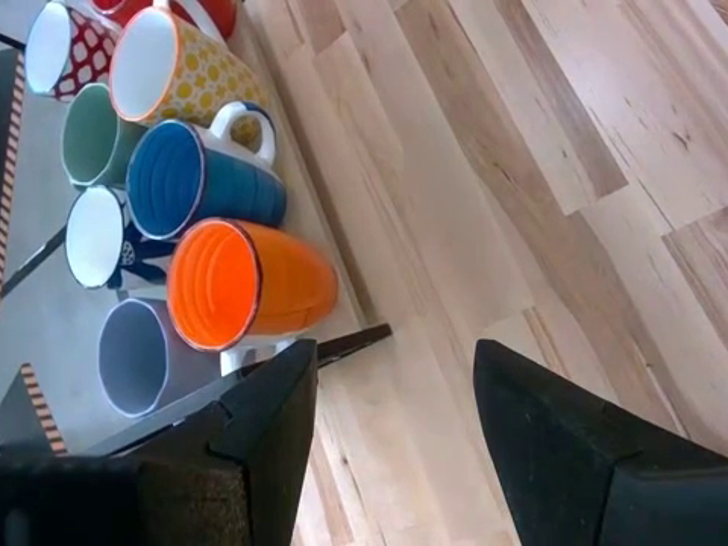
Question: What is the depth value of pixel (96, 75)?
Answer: Pixel (96, 75) lies at roughly 43.6 cm from the camera.

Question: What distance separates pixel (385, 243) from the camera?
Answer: Judging by eye, pixel (385, 243) is 41.6 cm from the camera.

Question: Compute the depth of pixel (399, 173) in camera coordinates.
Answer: Relative to the camera, pixel (399, 173) sits at a depth of 41.3 cm.

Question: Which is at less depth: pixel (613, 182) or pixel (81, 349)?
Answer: Comparing how far pixel (613, 182) and pixel (81, 349) are from the camera, the nearer is pixel (613, 182).

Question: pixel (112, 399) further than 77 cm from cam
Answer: no

